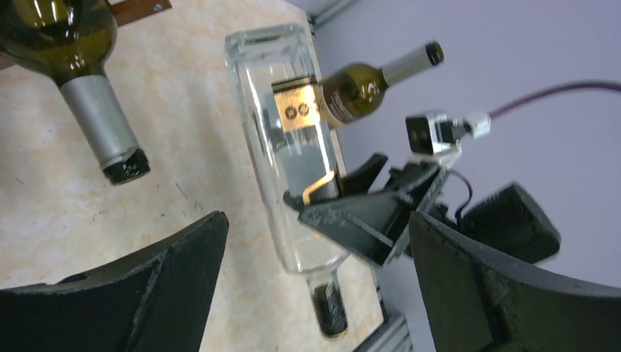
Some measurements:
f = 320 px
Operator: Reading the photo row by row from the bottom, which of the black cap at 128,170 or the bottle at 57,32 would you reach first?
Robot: The black cap
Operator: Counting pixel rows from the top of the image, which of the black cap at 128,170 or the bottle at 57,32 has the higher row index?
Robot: The black cap
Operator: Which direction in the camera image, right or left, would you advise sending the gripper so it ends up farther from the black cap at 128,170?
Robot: Right
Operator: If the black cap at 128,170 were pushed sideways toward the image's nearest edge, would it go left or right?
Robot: Left
